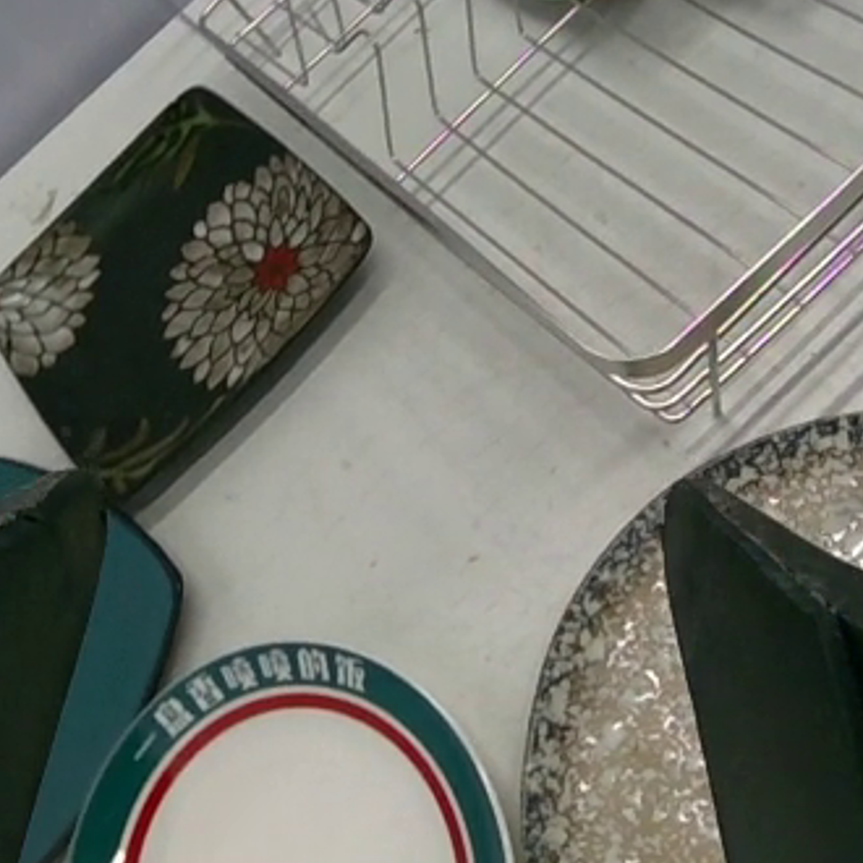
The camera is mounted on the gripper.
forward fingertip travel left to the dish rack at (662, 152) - 31 cm
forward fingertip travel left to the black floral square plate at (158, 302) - 31 cm
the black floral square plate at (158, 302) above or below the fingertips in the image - above
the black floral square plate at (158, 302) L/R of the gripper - left
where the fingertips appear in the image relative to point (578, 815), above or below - above
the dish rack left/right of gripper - right
